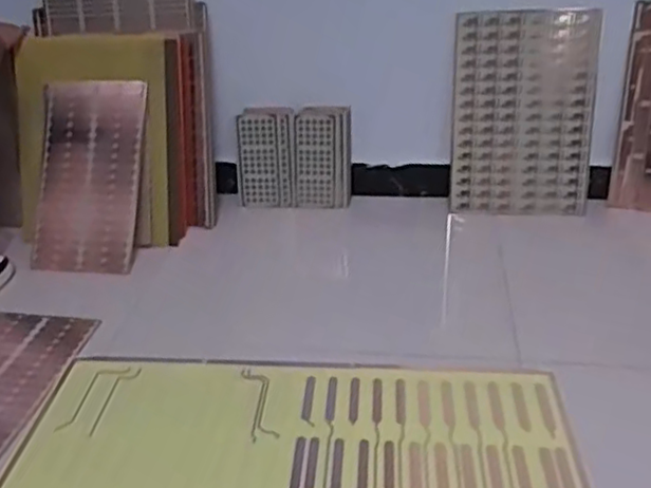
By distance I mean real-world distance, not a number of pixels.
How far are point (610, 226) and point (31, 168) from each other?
1.510 m

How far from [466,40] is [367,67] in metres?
0.533

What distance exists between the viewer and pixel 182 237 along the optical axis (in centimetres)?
185.7

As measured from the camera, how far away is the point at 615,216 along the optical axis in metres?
1.868

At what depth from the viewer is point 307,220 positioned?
2011 mm

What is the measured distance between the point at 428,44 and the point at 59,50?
1096mm

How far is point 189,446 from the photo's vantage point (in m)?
0.561

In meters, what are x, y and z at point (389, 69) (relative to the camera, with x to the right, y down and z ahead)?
(0.199, -0.546, 2.248)

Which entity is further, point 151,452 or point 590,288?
point 590,288

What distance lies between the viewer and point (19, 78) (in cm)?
181.4

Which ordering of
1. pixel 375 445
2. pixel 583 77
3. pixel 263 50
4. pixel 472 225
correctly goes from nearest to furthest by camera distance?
pixel 375 445, pixel 583 77, pixel 472 225, pixel 263 50

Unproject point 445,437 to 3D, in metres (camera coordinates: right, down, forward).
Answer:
(0.092, 0.150, 0.558)

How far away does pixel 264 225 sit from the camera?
198.1 centimetres

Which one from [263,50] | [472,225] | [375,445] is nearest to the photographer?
[375,445]

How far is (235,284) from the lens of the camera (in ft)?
6.477

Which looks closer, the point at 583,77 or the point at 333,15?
the point at 583,77

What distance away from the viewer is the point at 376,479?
52.4cm

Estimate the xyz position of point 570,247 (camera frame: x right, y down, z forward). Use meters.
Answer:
(0.639, 0.010, 1.908)

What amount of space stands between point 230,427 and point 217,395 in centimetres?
4.2

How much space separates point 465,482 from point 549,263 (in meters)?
1.495

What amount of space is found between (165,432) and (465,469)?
0.238 meters

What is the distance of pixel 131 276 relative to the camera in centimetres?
176.8

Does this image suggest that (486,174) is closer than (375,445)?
No
